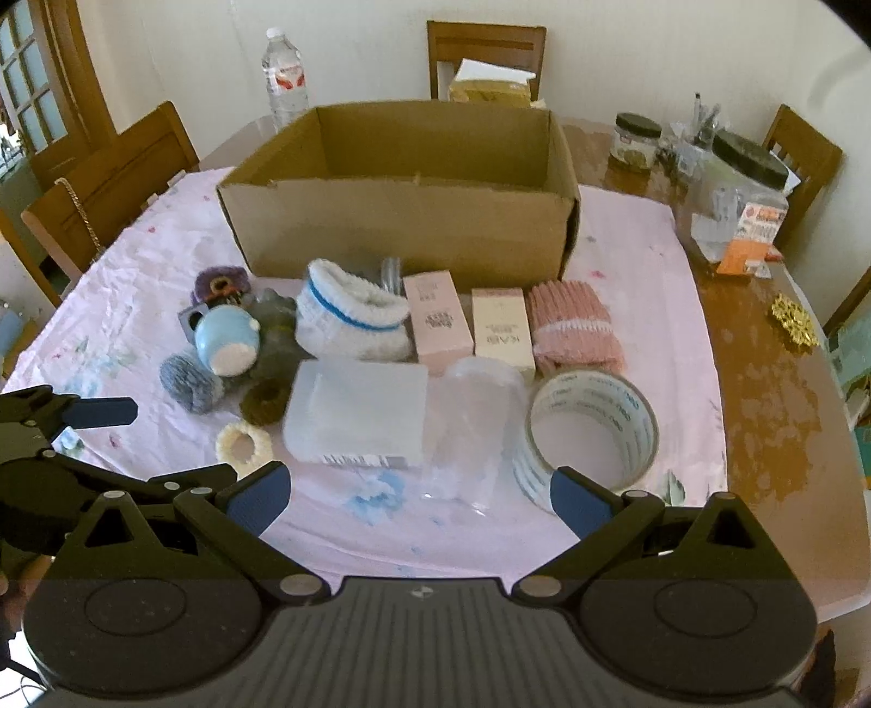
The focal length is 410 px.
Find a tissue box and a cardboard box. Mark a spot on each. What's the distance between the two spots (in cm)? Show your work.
Tissue box: pixel (503, 337), depth ~ 28.6 cm
Cardboard box: pixel (470, 190), depth ~ 25.4 cm
Offset across the image ~ 10.2 cm
Depth offset = 28.6 - 25.4 = 3.2 cm
Total distance = sqrt(offset across the image**2 + depth offset**2) = sqrt(10.2**2 + 3.2**2) = 10.7 cm
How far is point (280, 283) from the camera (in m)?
0.373
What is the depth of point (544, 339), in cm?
27.6
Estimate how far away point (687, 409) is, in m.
0.265
